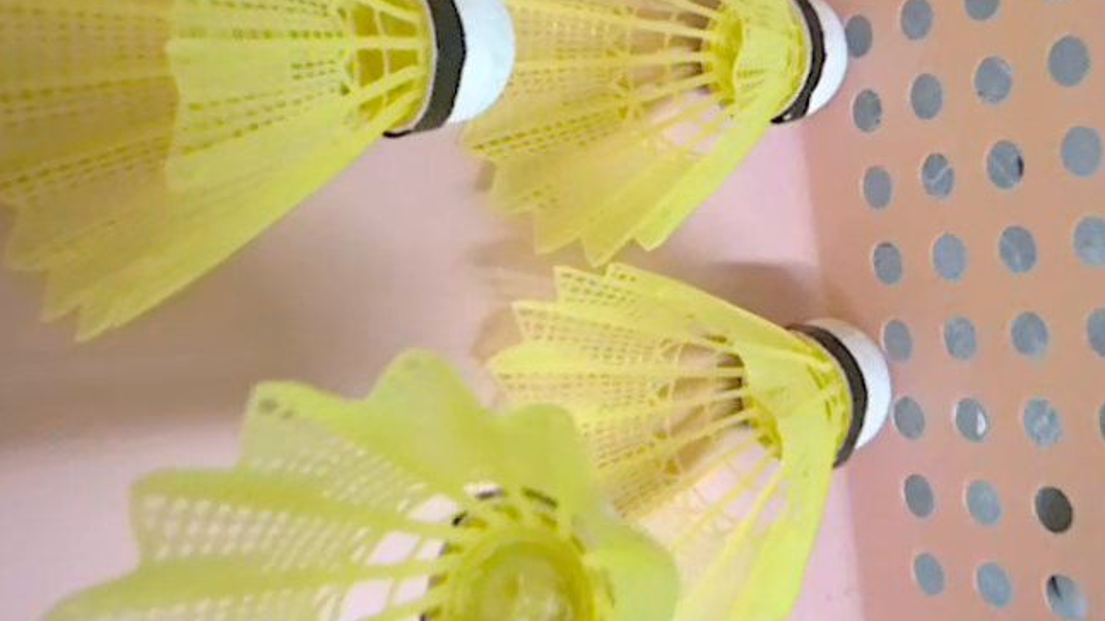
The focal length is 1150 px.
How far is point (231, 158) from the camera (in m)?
0.142
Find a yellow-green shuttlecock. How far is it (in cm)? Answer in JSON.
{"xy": [722, 406], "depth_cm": 20.7}
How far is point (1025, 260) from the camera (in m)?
0.212
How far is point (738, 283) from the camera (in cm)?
23.8
